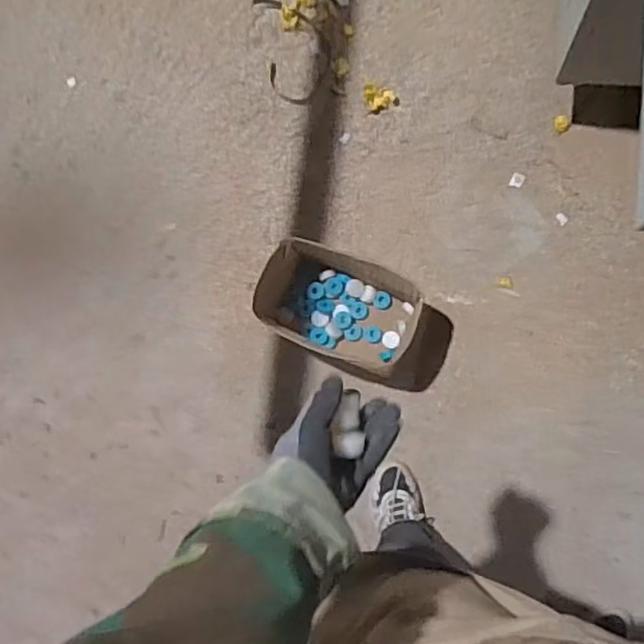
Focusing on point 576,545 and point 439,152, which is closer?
point 576,545

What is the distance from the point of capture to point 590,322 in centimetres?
115.6

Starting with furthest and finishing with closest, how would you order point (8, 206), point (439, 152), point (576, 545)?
1. point (8, 206)
2. point (439, 152)
3. point (576, 545)

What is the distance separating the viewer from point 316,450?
46.7 cm

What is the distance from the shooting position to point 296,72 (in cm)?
130.7

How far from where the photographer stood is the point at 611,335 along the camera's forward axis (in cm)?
115.0

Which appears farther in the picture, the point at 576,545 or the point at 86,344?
the point at 86,344

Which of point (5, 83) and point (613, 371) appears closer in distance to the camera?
point (613, 371)

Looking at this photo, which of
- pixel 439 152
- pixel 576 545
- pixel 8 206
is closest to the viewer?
pixel 576 545

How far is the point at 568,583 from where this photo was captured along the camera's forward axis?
3.563 feet

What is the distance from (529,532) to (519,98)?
857 mm

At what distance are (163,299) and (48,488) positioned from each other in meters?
0.453

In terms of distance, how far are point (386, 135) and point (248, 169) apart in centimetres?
29.0

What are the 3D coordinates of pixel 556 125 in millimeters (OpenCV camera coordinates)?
(466, -387, 1218)

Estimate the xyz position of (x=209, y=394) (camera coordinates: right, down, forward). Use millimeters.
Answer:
(-230, 151, 1274)

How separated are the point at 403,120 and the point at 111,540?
1047mm

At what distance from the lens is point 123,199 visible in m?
1.357

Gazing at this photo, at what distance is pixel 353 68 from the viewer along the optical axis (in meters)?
1.285

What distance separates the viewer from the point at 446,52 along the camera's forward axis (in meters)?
1.282

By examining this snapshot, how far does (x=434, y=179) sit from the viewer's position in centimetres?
124.6

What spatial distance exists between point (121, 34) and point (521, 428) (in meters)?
1.176

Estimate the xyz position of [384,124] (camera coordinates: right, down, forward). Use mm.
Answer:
(129, -397, 1269)

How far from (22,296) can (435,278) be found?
0.878 metres
